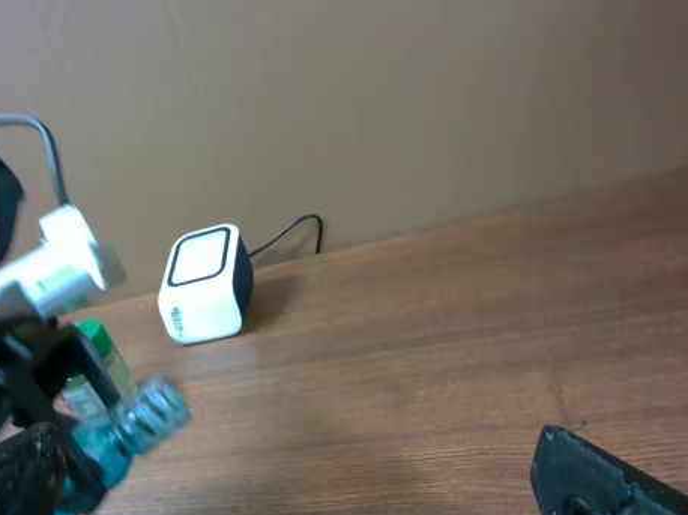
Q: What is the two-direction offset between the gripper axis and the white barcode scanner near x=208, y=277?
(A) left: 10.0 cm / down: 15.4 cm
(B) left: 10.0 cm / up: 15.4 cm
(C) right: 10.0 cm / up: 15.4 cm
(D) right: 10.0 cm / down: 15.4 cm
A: A
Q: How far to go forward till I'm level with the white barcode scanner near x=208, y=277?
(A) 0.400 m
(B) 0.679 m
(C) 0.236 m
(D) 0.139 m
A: A
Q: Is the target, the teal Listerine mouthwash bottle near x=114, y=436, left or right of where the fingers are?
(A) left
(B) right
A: A
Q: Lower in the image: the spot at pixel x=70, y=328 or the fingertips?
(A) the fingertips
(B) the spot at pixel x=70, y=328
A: A
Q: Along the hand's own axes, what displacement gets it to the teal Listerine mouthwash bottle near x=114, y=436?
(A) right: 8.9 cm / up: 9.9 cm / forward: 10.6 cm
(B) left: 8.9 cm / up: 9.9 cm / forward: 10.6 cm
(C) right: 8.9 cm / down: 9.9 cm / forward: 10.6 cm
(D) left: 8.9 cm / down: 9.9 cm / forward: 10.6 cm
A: D
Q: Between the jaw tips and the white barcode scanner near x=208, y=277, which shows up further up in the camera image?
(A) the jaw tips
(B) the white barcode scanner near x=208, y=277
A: B
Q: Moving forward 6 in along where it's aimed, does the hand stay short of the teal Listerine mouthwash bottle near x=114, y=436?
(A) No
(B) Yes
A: A
